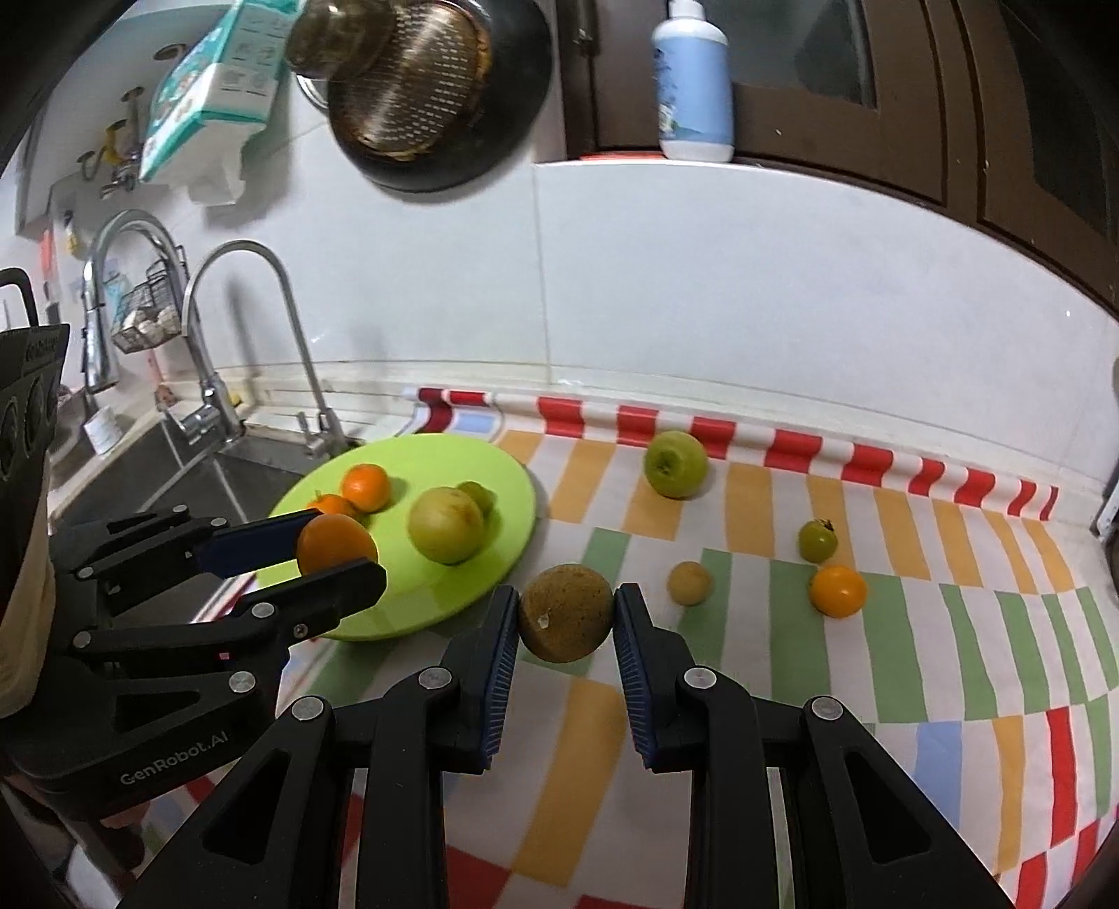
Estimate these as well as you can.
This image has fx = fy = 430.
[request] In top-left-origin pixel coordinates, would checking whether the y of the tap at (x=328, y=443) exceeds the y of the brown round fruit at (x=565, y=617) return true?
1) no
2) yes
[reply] 1
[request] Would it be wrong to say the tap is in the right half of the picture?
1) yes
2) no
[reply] 1
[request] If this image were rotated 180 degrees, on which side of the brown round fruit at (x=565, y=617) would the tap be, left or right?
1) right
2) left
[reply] 1
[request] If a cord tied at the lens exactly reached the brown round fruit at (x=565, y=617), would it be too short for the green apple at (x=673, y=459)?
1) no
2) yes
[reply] 2
